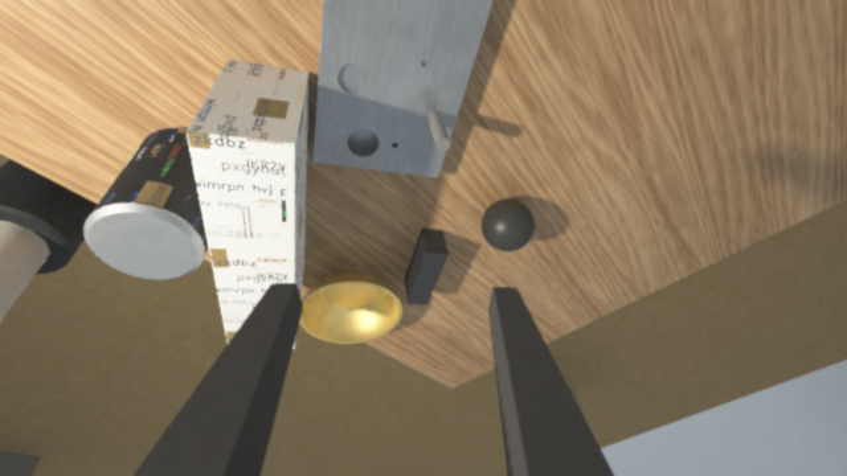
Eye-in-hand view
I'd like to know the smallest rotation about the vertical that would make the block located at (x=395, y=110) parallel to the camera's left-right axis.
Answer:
About 76 deg
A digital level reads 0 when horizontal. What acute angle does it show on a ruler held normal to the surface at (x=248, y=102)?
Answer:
About 0 deg
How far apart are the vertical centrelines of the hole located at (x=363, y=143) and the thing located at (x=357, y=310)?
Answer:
About 8.8 inches
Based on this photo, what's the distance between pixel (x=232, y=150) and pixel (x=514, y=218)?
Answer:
About 10.4 inches
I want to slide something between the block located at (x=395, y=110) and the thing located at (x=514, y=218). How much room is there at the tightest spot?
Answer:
About 2.8 inches
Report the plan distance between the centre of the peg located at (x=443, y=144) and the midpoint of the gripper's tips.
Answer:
About 3.0 inches
